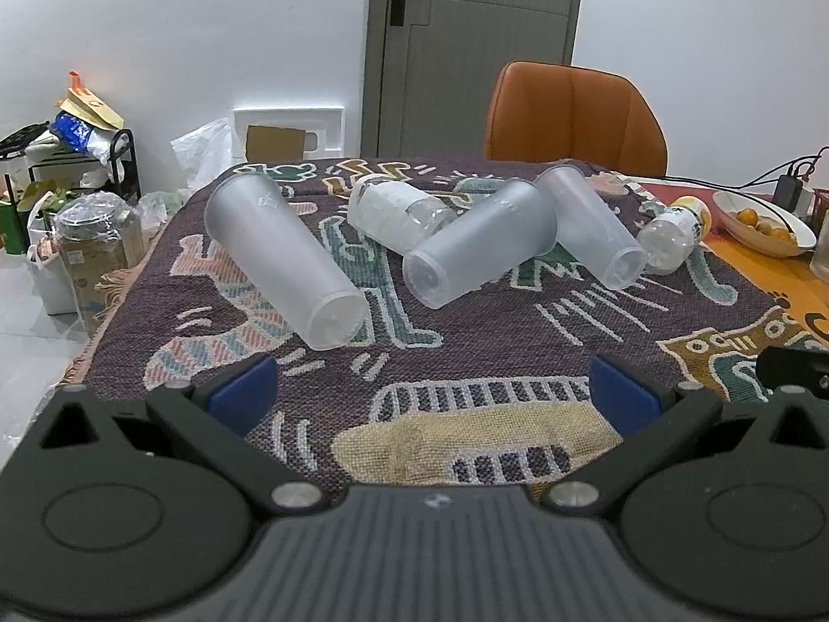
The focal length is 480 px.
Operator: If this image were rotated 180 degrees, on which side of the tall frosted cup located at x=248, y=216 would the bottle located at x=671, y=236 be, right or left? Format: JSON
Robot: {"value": "left"}
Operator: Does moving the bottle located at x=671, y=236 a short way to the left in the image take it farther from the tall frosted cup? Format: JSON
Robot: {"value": "no"}
